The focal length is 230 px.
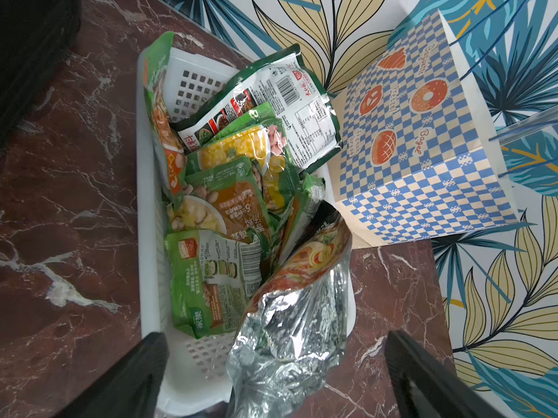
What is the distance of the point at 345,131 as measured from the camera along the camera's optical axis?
0.440 m

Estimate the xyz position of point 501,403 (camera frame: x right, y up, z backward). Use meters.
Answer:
(0.583, -0.478, -0.625)

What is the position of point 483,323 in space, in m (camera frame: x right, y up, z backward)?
(0.590, -0.310, -0.686)

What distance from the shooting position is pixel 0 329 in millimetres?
208

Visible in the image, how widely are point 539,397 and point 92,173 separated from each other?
1017 millimetres

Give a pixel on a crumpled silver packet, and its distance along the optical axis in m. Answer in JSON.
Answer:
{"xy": [289, 332], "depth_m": 0.157}

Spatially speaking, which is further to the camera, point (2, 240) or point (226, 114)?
point (226, 114)

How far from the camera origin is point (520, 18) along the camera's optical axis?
1.515 ft

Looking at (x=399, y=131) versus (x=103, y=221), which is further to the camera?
(x=399, y=131)

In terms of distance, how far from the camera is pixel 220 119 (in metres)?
0.325

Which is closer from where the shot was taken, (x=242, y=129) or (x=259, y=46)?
(x=242, y=129)

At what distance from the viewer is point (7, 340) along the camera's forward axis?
209mm

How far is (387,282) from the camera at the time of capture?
22.81 inches

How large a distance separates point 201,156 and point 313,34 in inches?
14.49

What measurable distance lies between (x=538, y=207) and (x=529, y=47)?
0.387 m

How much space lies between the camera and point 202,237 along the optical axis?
286mm

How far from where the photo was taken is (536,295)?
2.009 feet

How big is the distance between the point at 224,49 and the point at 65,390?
529mm
